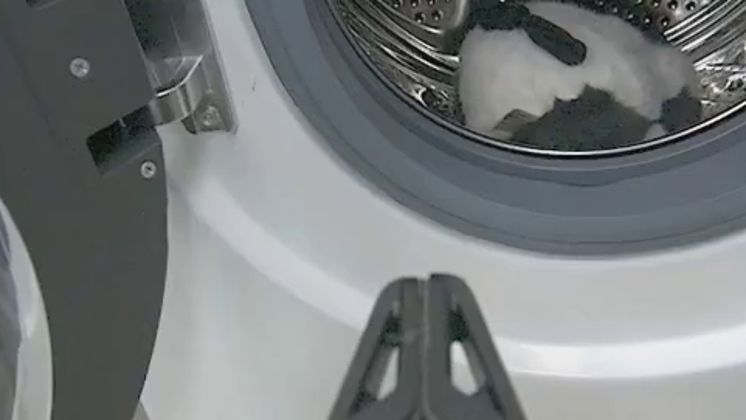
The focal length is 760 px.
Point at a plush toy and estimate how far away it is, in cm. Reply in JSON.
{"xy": [571, 87], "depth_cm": 52.0}
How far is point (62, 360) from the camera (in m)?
0.33
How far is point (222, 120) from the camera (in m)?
0.40
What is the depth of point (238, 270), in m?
0.44
